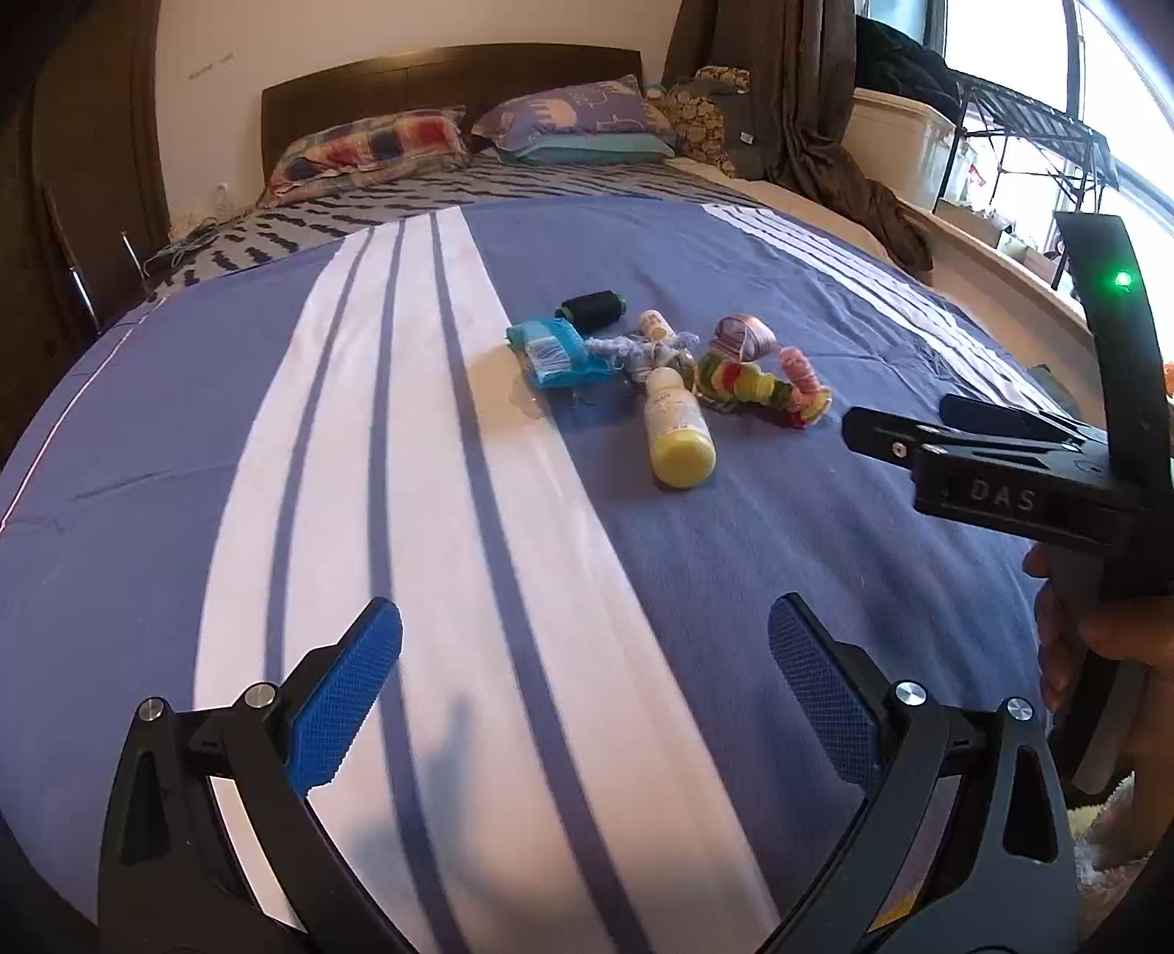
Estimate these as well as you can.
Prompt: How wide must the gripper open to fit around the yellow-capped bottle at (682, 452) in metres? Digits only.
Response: 0.028

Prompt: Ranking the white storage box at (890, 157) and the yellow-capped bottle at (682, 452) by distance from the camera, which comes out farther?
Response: white storage box

